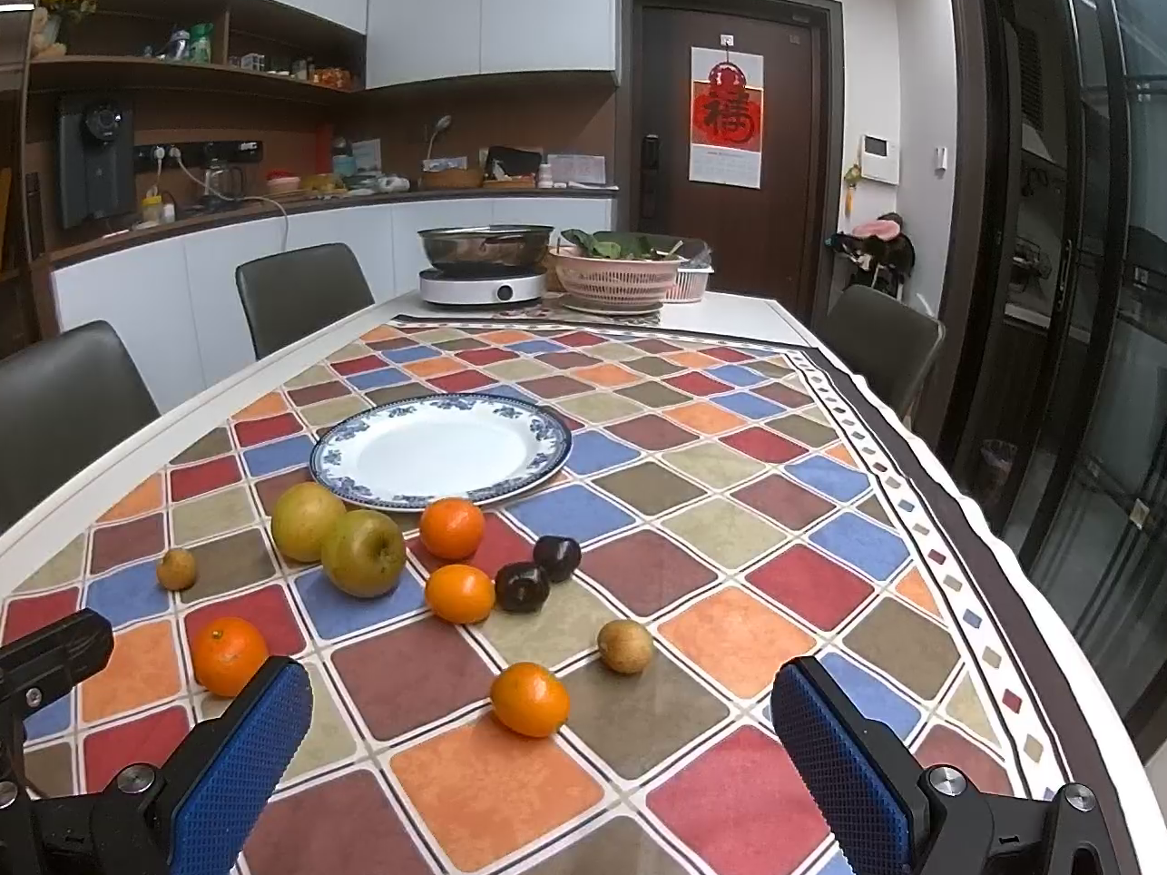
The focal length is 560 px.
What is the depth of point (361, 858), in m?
0.173
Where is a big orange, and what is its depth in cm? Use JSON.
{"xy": [228, 648], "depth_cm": 22.7}
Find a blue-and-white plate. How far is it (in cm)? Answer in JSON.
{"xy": [480, 447], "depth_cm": 47.2}
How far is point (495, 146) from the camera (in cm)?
205.4
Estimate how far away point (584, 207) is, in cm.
191.8
